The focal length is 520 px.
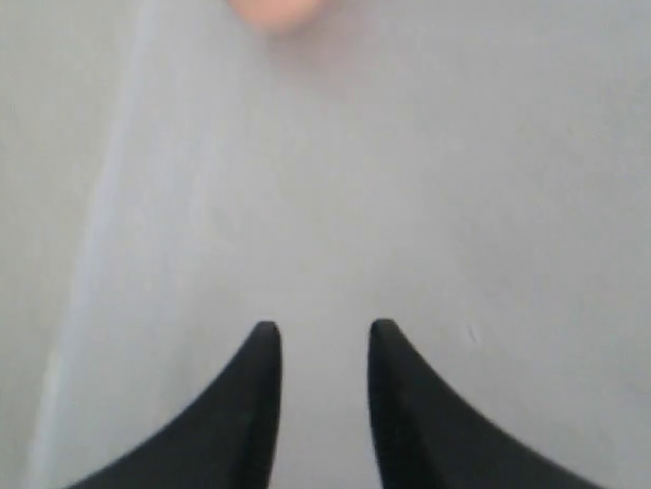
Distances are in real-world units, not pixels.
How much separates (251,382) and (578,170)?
16.3 centimetres

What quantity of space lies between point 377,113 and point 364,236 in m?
0.05

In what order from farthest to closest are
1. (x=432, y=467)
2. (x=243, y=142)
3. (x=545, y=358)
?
(x=243, y=142)
(x=545, y=358)
(x=432, y=467)

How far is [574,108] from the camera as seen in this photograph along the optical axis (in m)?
0.20

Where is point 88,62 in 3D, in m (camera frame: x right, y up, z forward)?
(-0.118, 0.091, 0.259)

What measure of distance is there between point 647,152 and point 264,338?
0.17 m

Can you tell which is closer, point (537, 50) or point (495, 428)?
point (495, 428)

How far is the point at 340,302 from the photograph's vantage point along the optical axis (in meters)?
0.21

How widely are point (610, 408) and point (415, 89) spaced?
0.460 ft

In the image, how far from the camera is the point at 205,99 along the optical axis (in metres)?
0.24

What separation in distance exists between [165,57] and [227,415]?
21.4 centimetres

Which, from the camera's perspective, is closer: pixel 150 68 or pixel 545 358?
pixel 545 358

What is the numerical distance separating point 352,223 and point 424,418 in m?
0.14

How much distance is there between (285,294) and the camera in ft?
0.73

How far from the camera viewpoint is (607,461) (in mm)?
183

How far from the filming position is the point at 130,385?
232mm

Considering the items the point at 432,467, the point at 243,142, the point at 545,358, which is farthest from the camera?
the point at 243,142

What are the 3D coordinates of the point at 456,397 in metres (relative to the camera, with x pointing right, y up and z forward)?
(0.021, -0.024, 0.085)

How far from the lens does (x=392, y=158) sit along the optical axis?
0.22 meters

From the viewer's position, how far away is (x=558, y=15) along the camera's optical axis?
0.688 ft

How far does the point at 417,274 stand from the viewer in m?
0.21

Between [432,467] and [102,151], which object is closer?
[432,467]

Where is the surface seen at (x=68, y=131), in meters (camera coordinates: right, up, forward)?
(-0.127, 0.056, 0.258)
